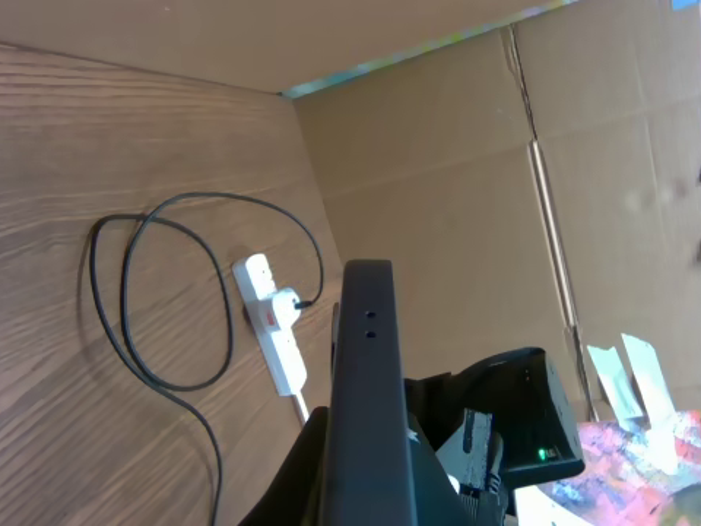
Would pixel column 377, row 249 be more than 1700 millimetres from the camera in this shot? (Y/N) N
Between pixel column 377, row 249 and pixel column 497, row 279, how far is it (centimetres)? 25.4 centimetres
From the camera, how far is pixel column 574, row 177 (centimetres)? 86.8 centimetres
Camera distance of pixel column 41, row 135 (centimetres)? 42.7 centimetres
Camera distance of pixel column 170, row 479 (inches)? 18.6 inches
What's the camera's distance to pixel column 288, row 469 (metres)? 0.068 metres
